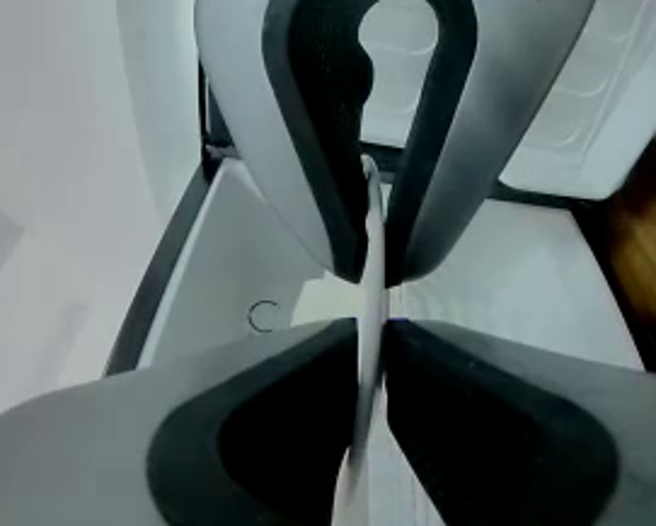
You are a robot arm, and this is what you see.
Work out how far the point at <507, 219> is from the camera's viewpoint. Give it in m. 0.43 m
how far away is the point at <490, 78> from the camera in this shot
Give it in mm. 81 mm
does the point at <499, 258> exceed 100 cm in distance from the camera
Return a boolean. false
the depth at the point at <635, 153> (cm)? 27 cm
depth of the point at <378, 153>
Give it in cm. 34 cm
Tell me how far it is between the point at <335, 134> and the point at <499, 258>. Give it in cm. 43 cm
